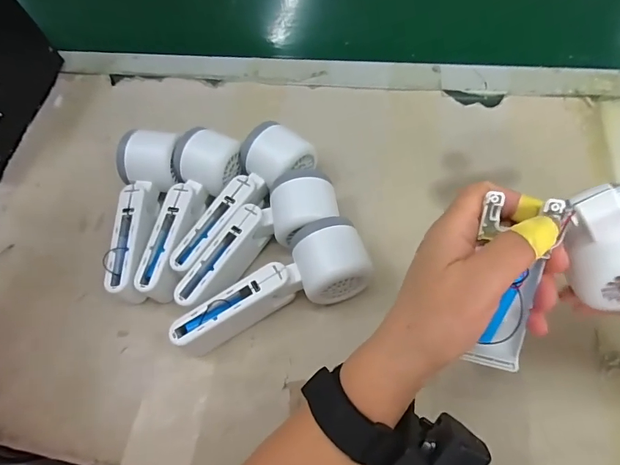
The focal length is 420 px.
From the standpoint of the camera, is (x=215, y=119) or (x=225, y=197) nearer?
(x=225, y=197)

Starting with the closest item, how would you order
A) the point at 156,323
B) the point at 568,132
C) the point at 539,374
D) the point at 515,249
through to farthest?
the point at 515,249 → the point at 539,374 → the point at 156,323 → the point at 568,132

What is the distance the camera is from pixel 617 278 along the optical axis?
0.231m

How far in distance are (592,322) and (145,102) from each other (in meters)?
0.487

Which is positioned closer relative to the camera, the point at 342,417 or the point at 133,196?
the point at 342,417

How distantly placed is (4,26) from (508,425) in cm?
60.0

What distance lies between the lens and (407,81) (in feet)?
1.523

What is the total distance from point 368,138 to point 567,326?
247 millimetres

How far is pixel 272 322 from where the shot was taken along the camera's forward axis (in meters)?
0.366

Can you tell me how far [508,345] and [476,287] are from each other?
0.073m

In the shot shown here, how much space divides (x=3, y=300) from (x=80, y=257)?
0.077 metres

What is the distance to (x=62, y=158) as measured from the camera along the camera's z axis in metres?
0.461

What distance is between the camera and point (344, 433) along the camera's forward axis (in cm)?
23.4

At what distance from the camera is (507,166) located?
0.409 m

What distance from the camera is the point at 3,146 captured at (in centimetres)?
46.3

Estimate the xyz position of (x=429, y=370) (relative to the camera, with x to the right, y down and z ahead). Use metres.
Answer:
(0.064, 0.074, 0.228)

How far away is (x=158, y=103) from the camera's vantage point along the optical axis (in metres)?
0.481

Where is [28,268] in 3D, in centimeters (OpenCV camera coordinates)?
(-27.1, 3.4, 40.9)

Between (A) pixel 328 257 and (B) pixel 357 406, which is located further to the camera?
(A) pixel 328 257

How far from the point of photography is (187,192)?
387 millimetres

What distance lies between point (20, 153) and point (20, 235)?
0.342 feet

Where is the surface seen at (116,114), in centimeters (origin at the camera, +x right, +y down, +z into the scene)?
(-22.0, -13.4, 48.3)

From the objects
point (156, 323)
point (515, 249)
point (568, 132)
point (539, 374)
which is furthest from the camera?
point (568, 132)
